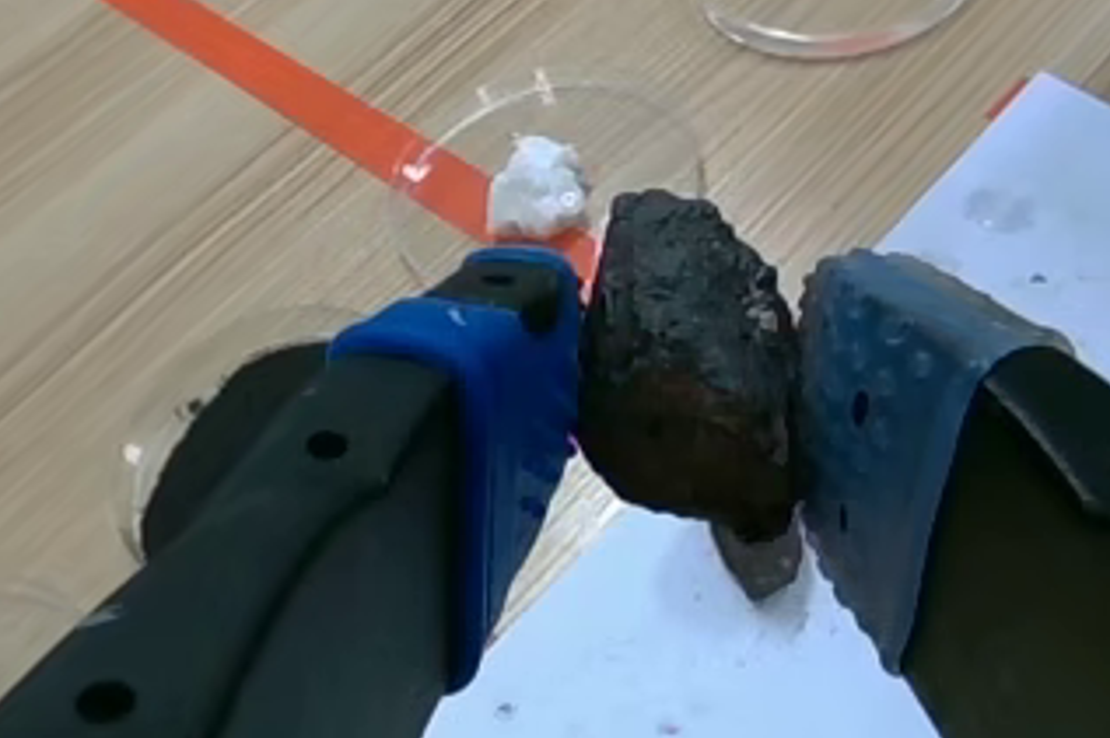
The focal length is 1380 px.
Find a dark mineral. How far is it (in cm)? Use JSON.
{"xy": [691, 355], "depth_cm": 12.8}
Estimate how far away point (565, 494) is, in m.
0.34
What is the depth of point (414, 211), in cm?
41.4
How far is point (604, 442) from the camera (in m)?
0.14
